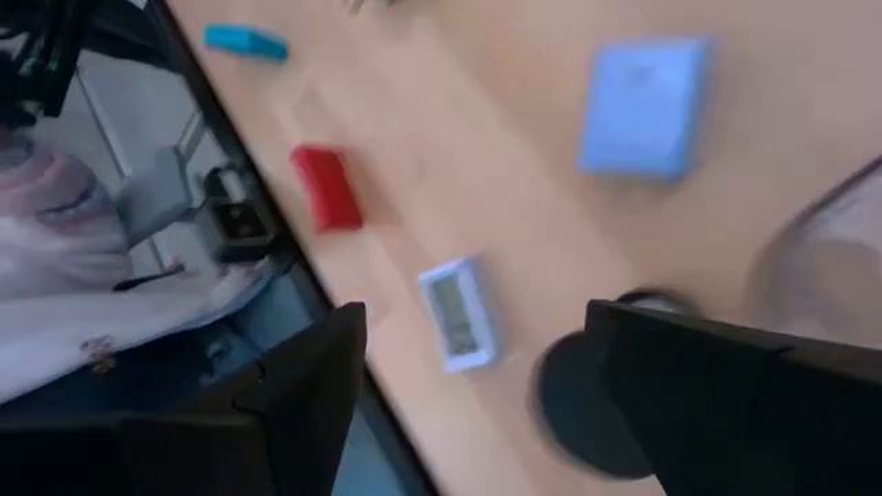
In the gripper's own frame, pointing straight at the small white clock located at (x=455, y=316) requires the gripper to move down.
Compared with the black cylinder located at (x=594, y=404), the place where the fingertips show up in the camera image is higher.
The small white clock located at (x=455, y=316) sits 16.1 cm from the gripper's fingertips.
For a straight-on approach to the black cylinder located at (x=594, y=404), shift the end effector 3.8 cm to the right and 3.9 cm down.
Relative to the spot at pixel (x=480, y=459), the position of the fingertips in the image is higher.
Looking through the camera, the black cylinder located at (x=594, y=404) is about 13.9 cm away.
